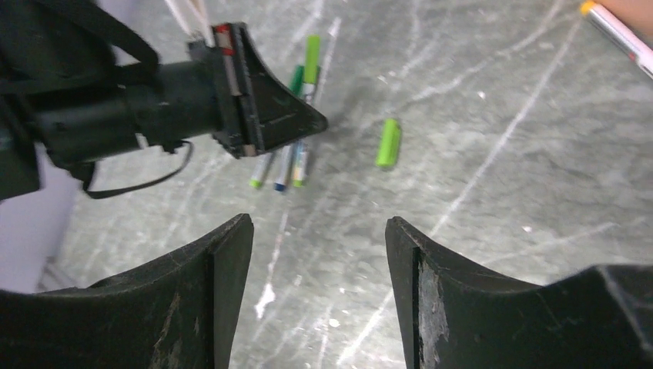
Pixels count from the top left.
Find the depth of the point at (505, 347). Use cm.
=> 5.3
How far is the point at (27, 128) from where the picture was taken in cm?
=> 19.7
What's the depth of the point at (496, 83) in this frame in cm?
=> 25.9
